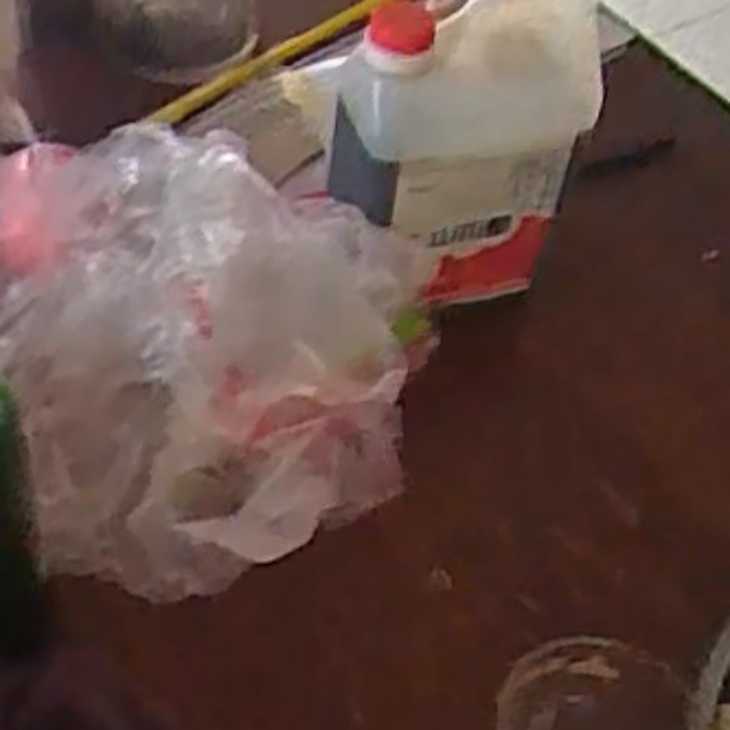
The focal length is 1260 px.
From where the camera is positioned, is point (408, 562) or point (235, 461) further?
point (408, 562)

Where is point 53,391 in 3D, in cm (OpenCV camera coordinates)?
(-15.6, 1.3, 62.1)

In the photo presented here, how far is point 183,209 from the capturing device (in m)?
0.557

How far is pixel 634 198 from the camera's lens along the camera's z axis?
0.752m

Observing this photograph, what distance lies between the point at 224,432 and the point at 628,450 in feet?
0.749

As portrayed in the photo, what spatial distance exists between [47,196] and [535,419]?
27.2 centimetres

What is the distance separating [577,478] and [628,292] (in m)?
0.128

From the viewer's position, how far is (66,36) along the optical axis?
0.841 metres

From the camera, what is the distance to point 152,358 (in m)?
0.617

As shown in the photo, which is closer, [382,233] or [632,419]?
[382,233]

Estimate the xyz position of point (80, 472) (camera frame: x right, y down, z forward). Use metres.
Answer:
(-0.137, 0.052, 0.594)

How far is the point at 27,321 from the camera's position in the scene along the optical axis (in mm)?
610

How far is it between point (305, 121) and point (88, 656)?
37.7 centimetres

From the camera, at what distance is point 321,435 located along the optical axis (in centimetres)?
52.3

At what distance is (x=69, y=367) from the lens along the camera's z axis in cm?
61.8

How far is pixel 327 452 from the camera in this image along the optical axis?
529mm

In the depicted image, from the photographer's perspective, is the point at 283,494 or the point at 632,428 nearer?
the point at 283,494

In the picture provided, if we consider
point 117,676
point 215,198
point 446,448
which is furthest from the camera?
point 446,448

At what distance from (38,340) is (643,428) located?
31.1cm

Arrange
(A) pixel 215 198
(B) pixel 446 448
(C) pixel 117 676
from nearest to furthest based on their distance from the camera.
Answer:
(C) pixel 117 676 → (A) pixel 215 198 → (B) pixel 446 448

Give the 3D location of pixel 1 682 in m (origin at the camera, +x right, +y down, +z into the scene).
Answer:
(-0.147, 0.128, 0.494)

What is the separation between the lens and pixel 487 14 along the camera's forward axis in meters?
0.585

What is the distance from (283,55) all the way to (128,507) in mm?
376
